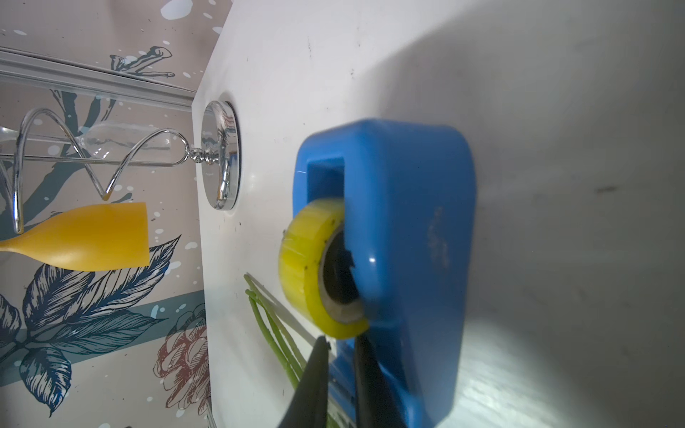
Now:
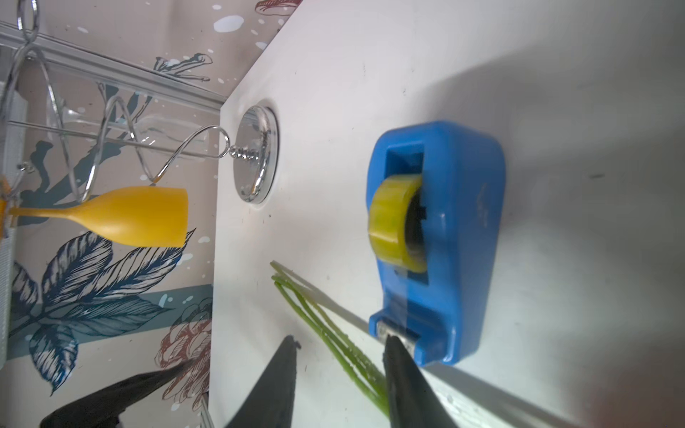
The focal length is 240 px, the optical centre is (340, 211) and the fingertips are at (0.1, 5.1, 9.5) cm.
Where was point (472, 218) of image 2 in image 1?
[421, 261]
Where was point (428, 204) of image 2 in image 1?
[353, 247]
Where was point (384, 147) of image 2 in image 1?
[305, 161]
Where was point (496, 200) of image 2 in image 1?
[461, 225]
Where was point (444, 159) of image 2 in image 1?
[369, 180]
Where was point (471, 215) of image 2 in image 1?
[418, 257]
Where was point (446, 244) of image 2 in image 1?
[384, 303]
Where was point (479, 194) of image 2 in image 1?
[430, 223]
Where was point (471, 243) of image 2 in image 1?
[424, 297]
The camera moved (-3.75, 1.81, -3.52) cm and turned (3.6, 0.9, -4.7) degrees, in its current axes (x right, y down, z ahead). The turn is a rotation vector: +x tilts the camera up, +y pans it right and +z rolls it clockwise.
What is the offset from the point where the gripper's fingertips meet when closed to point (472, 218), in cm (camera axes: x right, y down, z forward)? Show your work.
In image 1: (421, 261)
Lens distortion: small
Corrected for the turn = (421, 261) rotated by (-3.6, -0.9, 4.7) degrees = (413, 283)
Shift in y = 283 - 218 = 65 px
Pixels from centre = 283 - 211 = 72 px
Depth = (focal length * move down - pixels from centre * move ahead) / shift = (240 * 1.81 - 72 * (-3.52)) / 65 = (434.4 - (-253.44)) / 65 = 687.84 / 65 = 10.6 cm
Right of the camera = (x - centre x) * depth / focal length = (472 - 340) * 10.6 / 240 = 5.8 cm
Down from the camera = (y - centre y) * depth / focal length = (218 - 211) * 10.6 / 240 = 0.3 cm
From the fingertips = (right, down, depth) - fingertips = (5.8, 0.3, 10.6) - (0.1, 5.1, 9.5) = (5.7, -4.8, 1.1) cm
Would the fingertips close on that exact spot? no
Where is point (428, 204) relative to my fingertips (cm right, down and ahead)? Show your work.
In image 1: (353, 247)
Lens distortion: small
Corrected for the turn = (353, 247) rotated by (-3.6, -0.9, 4.7) degrees = (346, 263)
Shift in x = 346 - 428 = -82 px
Pixels from centre = 346 - 340 = 6 px
Depth = (focal length * move right - pixels from centre * move ahead) / shift = (240 * (-3.75) - 6 * (-3.52)) / (-82) = (-900 - (-21.12)) / (-82) = -878.88 / (-82) = 10.7 cm
Right of the camera = (x - centre x) * depth / focal length = (428 - 340) * 10.7 / 240 = 3.9 cm
Down from the camera = (y - centre y) * depth / focal length = (204 - 211) * 10.7 / 240 = -0.3 cm
From the fingertips = (right, down, depth) - fingertips = (3.9, -0.3, 10.7) - (0.1, 5.1, 9.5) = (3.8, -5.4, 1.2) cm
Would the fingertips close on that exact spot? no
